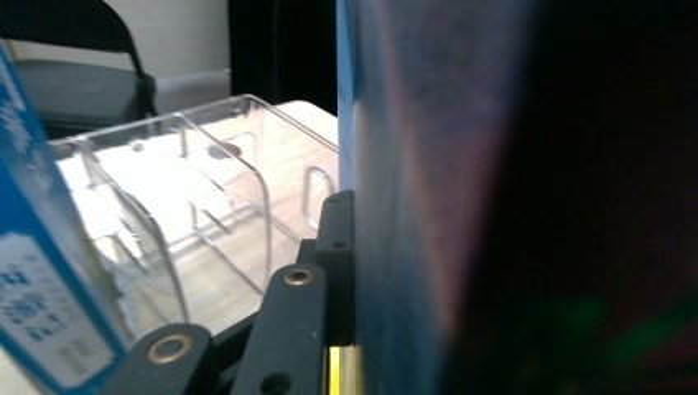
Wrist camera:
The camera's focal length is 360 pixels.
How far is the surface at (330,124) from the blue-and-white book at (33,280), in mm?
586 millimetres
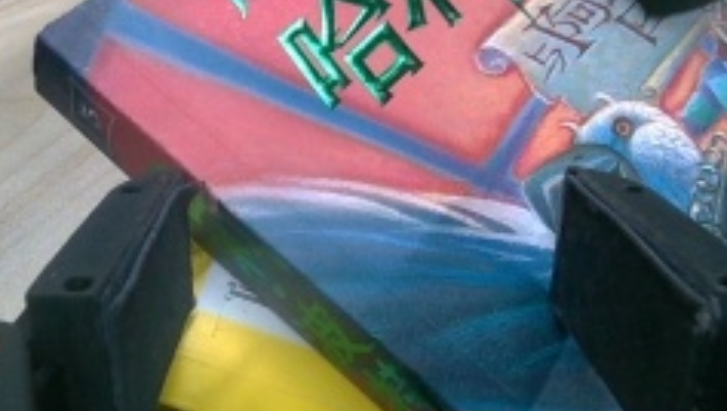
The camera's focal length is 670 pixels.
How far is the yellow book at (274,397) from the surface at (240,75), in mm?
55 millimetres
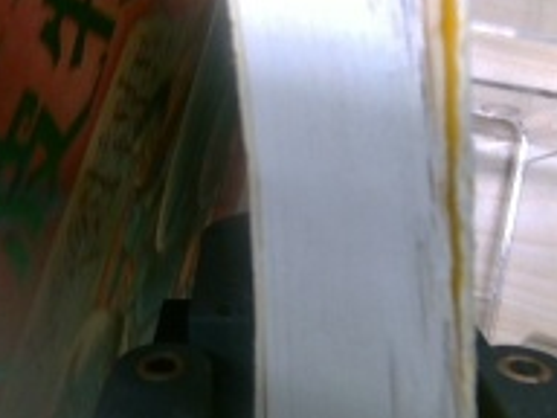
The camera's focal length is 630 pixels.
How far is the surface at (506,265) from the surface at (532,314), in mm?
26 millimetres
